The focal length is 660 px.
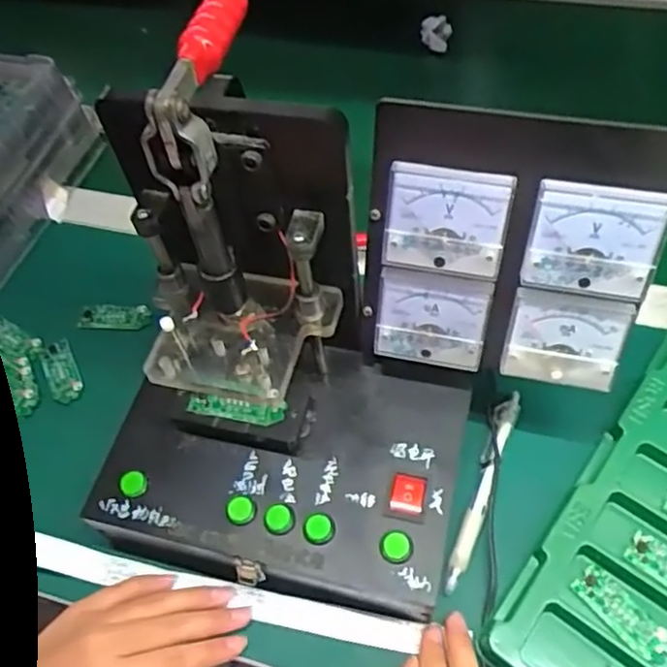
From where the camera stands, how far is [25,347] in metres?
0.531

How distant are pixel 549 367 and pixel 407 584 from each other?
0.148 metres

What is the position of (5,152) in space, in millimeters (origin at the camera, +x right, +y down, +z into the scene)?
(-290, -160, 579)

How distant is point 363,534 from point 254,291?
158 mm

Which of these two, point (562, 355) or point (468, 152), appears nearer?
point (468, 152)

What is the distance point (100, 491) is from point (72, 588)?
0.076 m

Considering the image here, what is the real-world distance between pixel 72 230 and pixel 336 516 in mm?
396

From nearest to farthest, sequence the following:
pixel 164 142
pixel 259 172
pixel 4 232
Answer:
pixel 164 142, pixel 259 172, pixel 4 232

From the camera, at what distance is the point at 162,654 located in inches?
14.69

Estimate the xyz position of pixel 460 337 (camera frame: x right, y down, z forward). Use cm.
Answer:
(7.5, 0.3, 38.9)

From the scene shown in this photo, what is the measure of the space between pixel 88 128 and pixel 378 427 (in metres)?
0.452

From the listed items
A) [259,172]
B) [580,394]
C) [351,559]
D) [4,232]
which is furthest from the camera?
[4,232]

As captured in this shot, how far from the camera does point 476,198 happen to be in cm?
34.2

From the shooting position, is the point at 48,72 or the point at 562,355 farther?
the point at 48,72

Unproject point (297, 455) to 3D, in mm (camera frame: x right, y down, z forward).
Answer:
(-23, 76, 409)

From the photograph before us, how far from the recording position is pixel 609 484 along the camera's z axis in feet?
1.374

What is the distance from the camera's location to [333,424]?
41.7cm

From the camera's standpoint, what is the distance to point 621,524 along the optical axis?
0.407m

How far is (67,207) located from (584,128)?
1.575 ft

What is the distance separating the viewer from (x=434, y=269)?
1.204 ft

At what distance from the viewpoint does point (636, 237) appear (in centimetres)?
33.3

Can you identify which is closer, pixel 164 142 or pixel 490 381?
pixel 164 142

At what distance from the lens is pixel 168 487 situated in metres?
0.399
